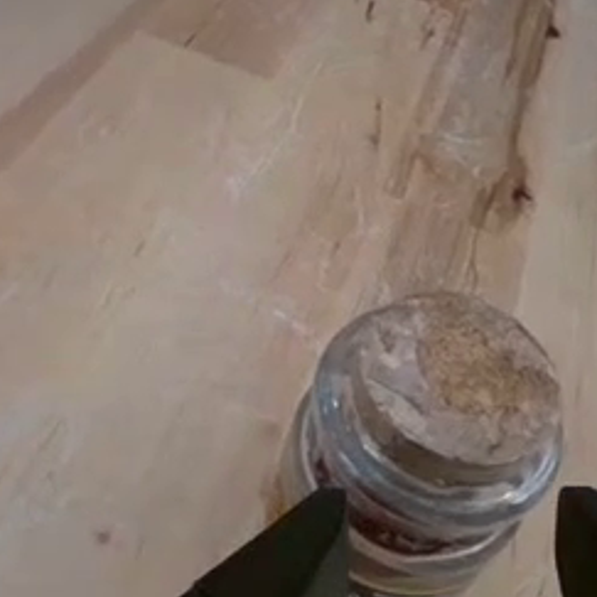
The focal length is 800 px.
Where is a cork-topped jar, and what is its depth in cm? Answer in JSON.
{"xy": [431, 426], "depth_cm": 11.5}
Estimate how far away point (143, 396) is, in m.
0.166
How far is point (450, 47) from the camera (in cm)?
27.8
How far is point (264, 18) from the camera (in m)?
0.261
